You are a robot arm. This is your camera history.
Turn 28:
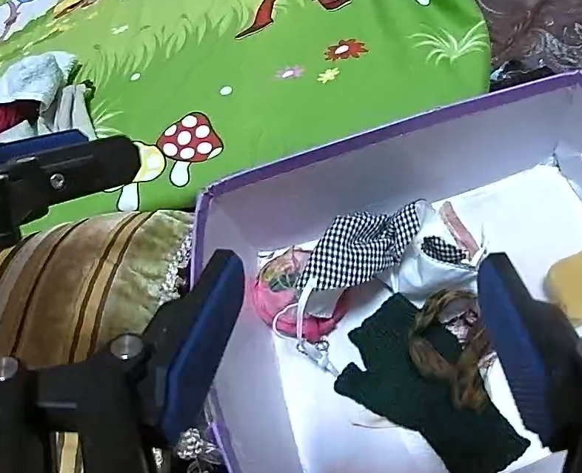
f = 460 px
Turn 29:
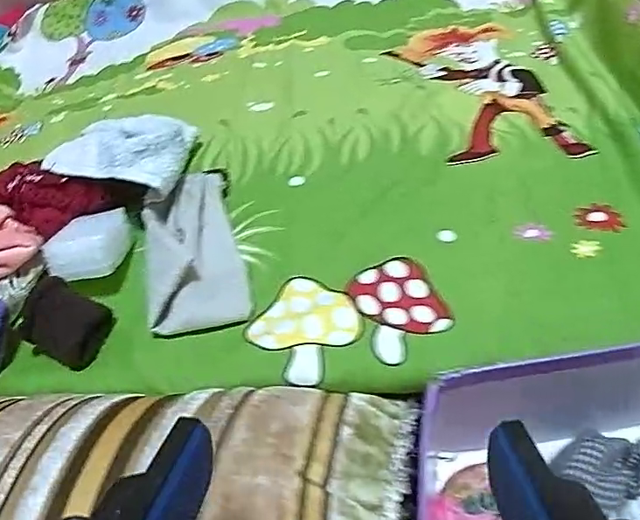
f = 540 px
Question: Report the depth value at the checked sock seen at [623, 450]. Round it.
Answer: 26 cm.

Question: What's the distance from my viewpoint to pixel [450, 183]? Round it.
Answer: 36 cm.

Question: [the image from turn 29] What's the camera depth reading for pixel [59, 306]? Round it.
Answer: 30 cm.

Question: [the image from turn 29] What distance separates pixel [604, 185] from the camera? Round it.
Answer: 34 cm.

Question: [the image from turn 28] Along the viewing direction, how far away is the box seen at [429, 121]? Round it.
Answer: 30 cm.

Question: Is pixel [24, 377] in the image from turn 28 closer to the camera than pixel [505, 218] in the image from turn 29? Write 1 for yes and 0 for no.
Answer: 1

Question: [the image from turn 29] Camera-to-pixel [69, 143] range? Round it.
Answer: 39 cm.

